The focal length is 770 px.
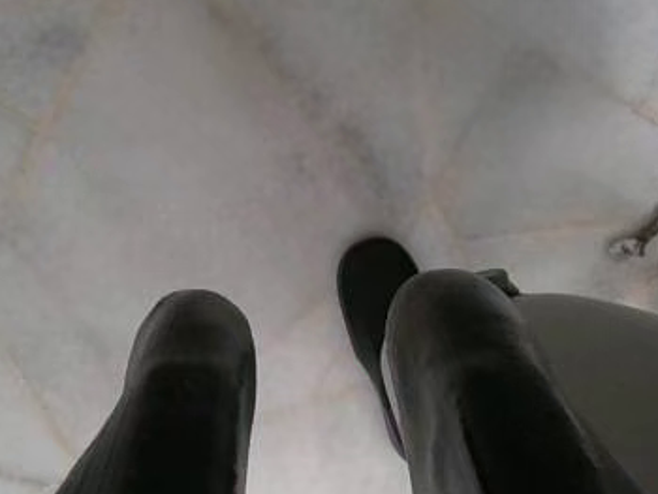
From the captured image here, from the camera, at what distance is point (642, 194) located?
62.8 cm

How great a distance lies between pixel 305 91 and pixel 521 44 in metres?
0.171

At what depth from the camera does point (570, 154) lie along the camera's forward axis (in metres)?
0.623

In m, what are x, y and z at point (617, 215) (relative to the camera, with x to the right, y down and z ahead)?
(0.227, -0.024, 0.627)

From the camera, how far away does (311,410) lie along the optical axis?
628 millimetres

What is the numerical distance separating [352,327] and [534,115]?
219mm

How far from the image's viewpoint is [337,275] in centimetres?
61.9

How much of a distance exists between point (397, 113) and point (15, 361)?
1.224 ft

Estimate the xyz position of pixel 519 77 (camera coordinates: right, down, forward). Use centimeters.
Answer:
(14.7, -13.1, 61.8)

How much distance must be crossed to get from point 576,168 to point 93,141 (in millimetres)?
383

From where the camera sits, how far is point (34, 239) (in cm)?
61.2

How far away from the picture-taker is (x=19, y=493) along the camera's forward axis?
63.1 centimetres

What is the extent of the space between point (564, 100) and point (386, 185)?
6.02 inches

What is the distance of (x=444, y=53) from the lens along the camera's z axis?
2.015 ft

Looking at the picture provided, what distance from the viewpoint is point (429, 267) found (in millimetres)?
620

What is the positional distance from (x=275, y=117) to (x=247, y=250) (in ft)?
0.354

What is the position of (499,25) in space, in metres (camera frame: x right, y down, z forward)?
(0.131, -0.171, 0.615)

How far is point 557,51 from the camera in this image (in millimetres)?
618
